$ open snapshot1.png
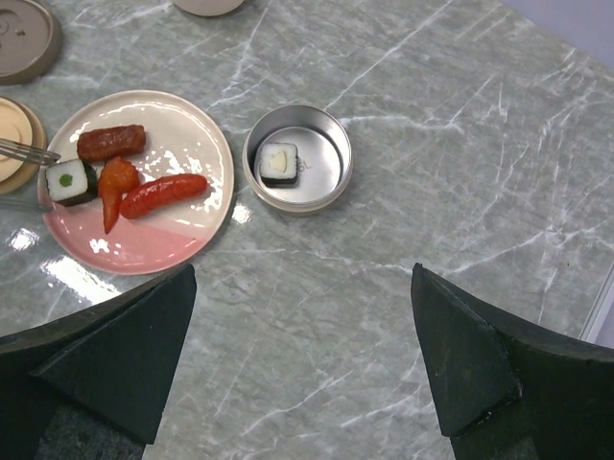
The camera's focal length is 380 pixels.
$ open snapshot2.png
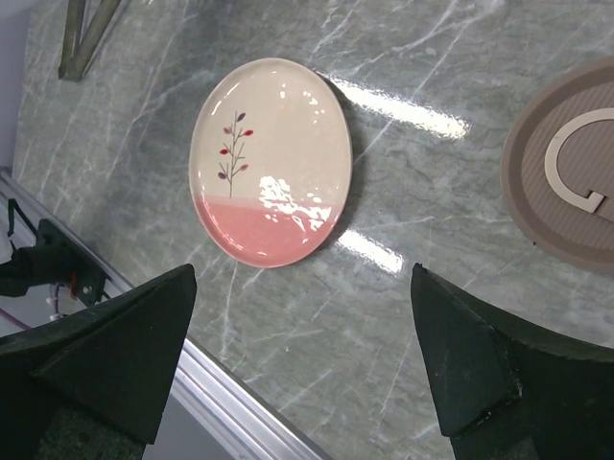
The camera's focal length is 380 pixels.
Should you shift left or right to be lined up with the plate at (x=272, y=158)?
Left.
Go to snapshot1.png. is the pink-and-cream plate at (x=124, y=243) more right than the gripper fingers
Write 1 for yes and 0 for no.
0
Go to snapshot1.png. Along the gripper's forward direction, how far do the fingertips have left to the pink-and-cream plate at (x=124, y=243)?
162 millimetres.
